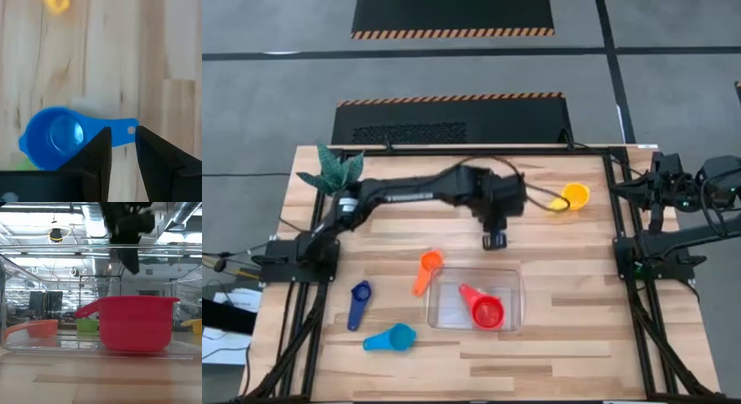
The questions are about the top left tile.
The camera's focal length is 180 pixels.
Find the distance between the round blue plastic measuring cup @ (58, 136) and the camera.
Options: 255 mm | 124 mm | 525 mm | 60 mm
255 mm
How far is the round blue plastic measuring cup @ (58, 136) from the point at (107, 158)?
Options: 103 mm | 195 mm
195 mm
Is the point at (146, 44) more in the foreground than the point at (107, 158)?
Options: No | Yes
No
